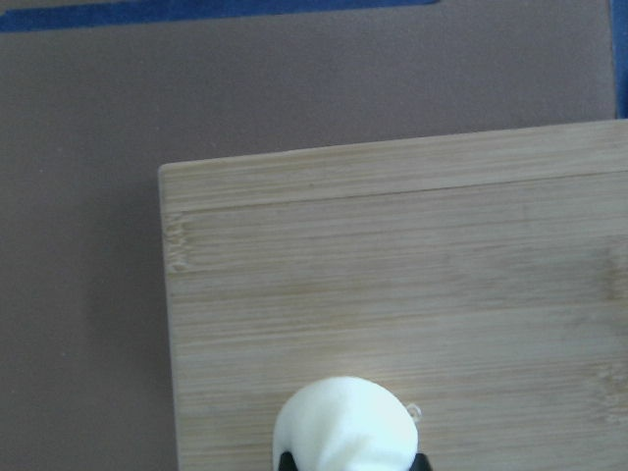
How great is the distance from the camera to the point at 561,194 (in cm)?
16.6

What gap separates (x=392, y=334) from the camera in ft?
0.546

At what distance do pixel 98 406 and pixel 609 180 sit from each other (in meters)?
0.218

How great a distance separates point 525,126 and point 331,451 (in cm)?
14.4

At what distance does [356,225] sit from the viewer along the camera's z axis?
16.9 centimetres

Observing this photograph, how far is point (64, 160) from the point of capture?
191mm

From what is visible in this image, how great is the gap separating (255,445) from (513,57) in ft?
0.602

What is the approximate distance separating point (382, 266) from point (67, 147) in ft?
0.461

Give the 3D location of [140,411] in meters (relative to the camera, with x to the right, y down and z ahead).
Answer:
(-0.072, 0.073, 0.186)

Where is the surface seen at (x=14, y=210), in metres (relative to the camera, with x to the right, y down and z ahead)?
(-0.127, -0.010, 0.192)

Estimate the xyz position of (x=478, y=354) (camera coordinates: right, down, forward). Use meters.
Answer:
(0.059, 0.044, 0.165)

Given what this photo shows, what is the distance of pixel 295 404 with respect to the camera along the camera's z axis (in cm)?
15.1

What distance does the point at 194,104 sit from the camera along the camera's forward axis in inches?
7.49

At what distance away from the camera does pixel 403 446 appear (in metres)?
0.138

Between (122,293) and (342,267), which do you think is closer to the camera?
(342,267)

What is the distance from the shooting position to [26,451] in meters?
0.187

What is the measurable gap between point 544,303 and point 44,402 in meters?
0.202

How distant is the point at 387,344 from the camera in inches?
6.55

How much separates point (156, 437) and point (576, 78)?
0.225m

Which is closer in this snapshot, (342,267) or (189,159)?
(342,267)
